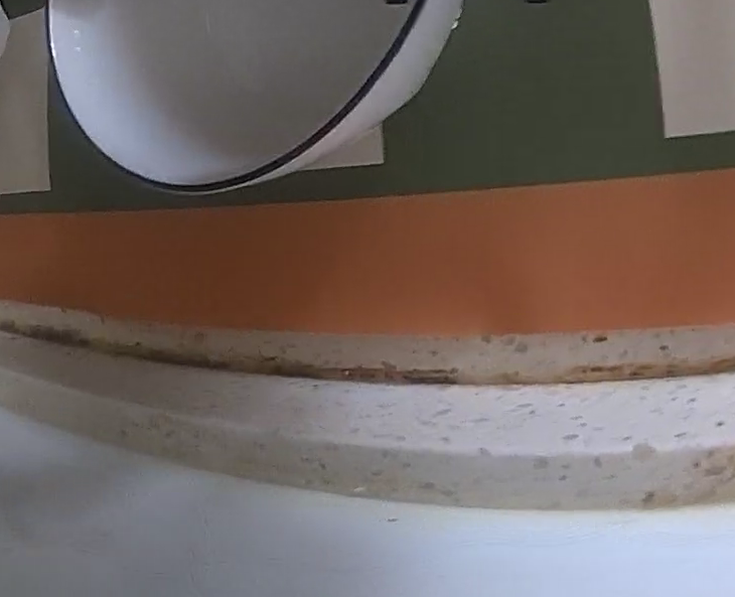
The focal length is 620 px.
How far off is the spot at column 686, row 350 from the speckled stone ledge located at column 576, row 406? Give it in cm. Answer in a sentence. They're about 3.3 cm apart.
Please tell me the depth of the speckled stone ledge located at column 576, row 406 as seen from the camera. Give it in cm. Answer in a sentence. The camera is 14.1 cm from the speckled stone ledge located at column 576, row 406.
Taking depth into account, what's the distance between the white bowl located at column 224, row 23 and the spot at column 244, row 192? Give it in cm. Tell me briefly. 5.9 cm
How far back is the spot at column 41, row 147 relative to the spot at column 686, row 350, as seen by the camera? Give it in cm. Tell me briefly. Something like 8.4 cm.
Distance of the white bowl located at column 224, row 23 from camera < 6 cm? No.
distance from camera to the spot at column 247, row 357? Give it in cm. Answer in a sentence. The depth is 19.9 cm.
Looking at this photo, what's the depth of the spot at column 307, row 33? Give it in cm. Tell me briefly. Estimated at 13.5 cm.
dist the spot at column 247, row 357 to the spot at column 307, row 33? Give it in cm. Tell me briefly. Close to 10.6 cm.
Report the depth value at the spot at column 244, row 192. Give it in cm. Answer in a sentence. It's 18.8 cm away.
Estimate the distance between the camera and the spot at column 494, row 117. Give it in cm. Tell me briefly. 15.1 cm from the camera.
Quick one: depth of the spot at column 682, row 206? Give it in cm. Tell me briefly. Maybe 13.6 cm.
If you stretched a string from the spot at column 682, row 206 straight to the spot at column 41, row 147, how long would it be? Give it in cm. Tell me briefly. Somewhere around 23.5 cm.
